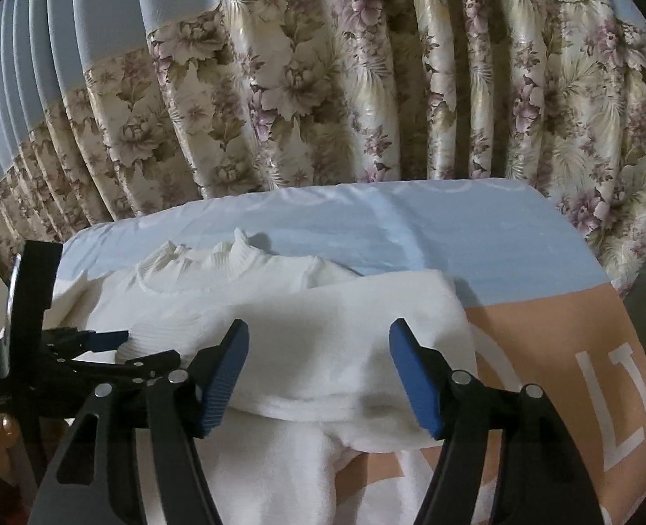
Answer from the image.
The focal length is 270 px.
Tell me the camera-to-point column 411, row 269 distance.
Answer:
In this image, the depth of point column 411, row 269 is roughly 24.2 cm.
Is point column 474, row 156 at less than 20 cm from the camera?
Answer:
No.
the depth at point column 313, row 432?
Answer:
Point column 313, row 432 lies at roughly 14.0 cm from the camera.
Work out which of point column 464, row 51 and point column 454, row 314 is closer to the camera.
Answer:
Weighing point column 464, row 51 against point column 454, row 314 for camera distance, the nearer is point column 454, row 314.
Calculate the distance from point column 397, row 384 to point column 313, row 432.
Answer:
The estimated distance from point column 313, row 432 to point column 397, row 384 is 5.8 cm.
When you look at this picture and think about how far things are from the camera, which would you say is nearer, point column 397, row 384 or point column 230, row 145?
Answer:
In this photo, of point column 397, row 384 and point column 230, row 145, the one closer to the camera is point column 397, row 384.
